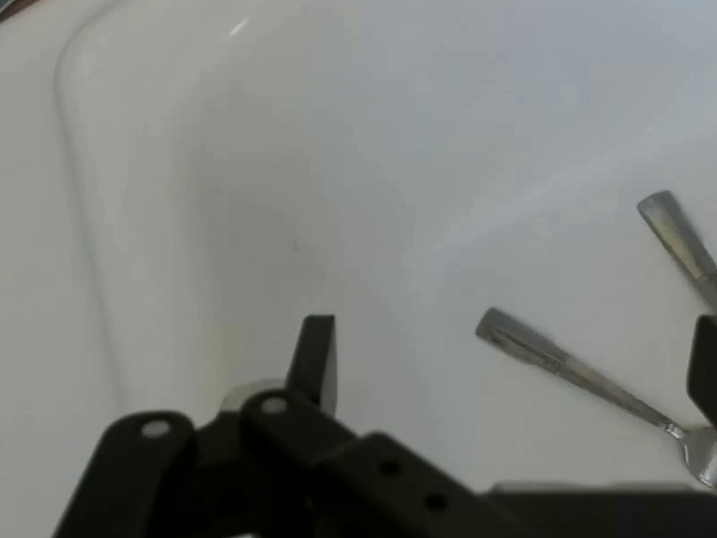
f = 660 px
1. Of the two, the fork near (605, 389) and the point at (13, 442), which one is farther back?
the fork near (605, 389)
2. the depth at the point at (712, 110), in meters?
0.372 m
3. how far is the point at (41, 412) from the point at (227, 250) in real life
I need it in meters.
0.099 m
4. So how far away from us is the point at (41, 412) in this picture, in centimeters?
23.9 cm
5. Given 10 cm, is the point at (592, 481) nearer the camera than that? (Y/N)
N
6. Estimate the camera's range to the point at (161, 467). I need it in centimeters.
10.0 cm
